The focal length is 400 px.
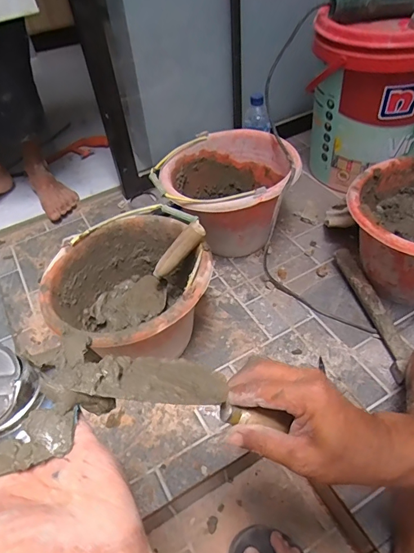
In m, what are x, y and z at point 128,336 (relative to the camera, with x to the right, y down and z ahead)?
(-0.115, 0.087, 0.576)

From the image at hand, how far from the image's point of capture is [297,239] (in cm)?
95.8

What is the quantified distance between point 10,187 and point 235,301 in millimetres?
761

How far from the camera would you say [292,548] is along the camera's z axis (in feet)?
1.927

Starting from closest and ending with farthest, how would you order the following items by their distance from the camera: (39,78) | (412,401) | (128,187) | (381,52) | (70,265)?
(412,401), (70,265), (381,52), (128,187), (39,78)

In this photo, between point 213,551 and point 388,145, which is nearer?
point 213,551

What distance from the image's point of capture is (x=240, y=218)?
0.830 meters

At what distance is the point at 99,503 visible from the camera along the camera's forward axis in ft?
0.727

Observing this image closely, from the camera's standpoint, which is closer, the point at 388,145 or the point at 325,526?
the point at 325,526

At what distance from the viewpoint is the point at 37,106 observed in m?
0.995

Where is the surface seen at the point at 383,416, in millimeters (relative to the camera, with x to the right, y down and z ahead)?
(159, 127, 363)

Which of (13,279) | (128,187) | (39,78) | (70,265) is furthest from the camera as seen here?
(39,78)

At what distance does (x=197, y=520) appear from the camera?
0.657m

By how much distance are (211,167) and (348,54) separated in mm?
366

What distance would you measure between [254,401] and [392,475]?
0.125 metres

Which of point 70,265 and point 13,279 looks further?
point 13,279

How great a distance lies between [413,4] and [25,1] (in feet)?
2.567

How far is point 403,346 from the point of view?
72.7 centimetres

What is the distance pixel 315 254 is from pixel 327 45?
442 mm

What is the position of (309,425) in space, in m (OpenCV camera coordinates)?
(0.083, 0.121, 0.326)

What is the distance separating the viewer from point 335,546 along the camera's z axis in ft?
2.032

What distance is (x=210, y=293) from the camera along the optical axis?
2.839 feet

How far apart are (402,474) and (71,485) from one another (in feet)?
0.856
